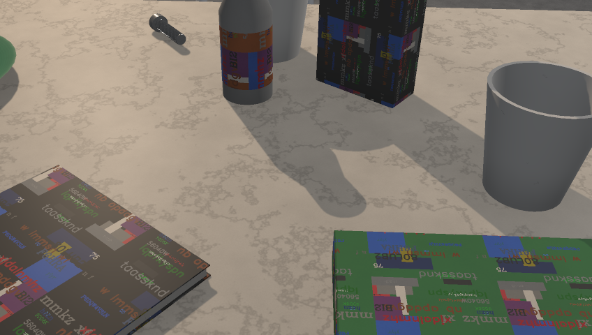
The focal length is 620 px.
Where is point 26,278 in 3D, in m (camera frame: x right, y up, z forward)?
(-0.158, -0.065, 0.364)

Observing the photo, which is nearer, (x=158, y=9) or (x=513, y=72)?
(x=513, y=72)

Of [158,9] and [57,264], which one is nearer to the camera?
[57,264]

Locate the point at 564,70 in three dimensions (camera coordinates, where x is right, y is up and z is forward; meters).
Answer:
(0.191, 0.069, 0.443)

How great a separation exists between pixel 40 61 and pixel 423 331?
0.480 m

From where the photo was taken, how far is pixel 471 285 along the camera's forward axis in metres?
0.343

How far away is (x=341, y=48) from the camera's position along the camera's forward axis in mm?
562

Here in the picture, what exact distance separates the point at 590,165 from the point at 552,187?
0.087m

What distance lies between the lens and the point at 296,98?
568 millimetres

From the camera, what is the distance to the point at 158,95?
568mm

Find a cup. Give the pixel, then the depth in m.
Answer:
(533, 139), 0.399 m

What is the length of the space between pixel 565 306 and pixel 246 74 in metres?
0.319

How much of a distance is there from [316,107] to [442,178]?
141 mm

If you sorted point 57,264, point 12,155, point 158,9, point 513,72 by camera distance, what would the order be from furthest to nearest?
1. point 158,9
2. point 12,155
3. point 513,72
4. point 57,264

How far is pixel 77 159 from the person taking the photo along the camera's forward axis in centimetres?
48.1

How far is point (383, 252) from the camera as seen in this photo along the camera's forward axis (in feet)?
1.191

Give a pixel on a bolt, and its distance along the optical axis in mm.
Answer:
[165,28], 662 mm

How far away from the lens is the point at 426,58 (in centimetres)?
64.4

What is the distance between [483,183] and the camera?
46.2cm
